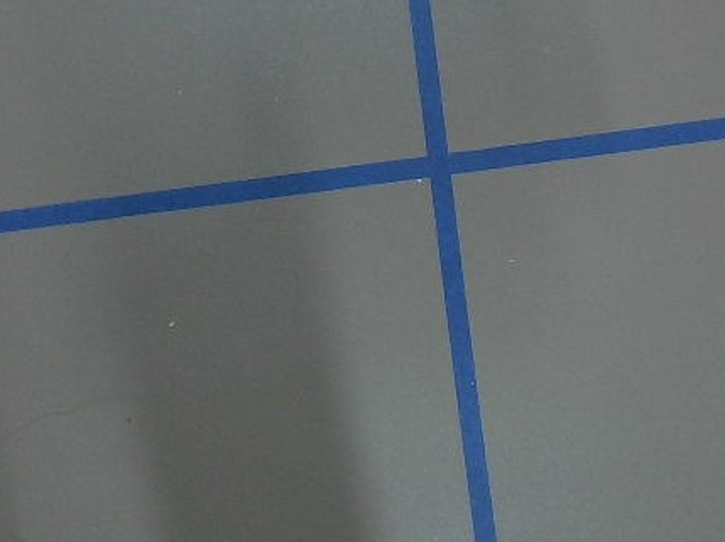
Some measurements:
[request] Distance of the surface at (465, 385) from the lens? Use cm. Answer in a sentence.
[reply] From the lens, the surface at (465, 385) is about 36.1 cm away.
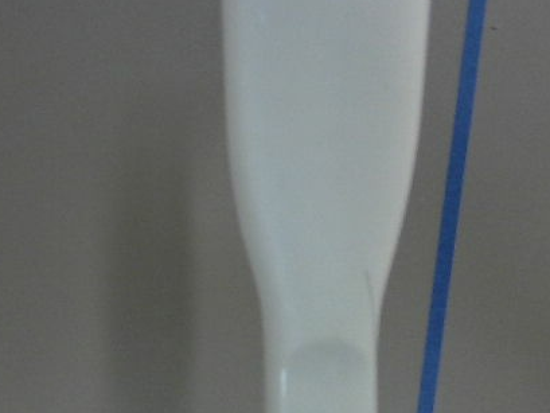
[request] Distance of the surface at (238, 308) from the lens? Use cm. Answer in a sentence.
[reply] From the lens, the surface at (238, 308) is about 37.0 cm away.
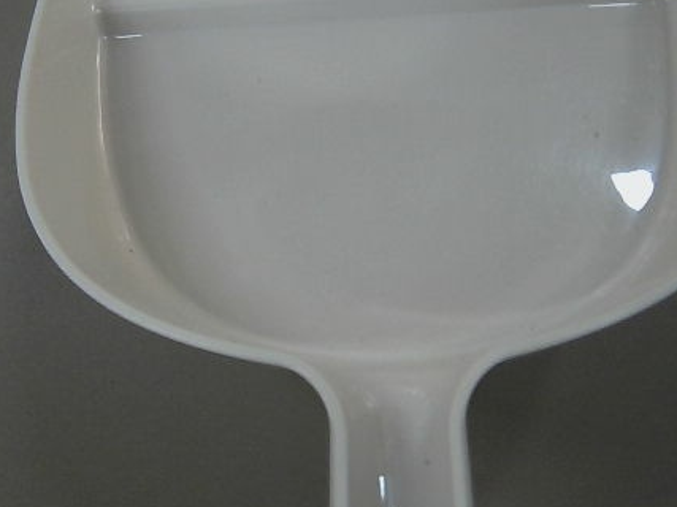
[request] Distance of the surface at (219, 232) from the lens? Use cm. Answer in a sentence.
[reply] From the lens, the surface at (219, 232) is about 27.3 cm away.
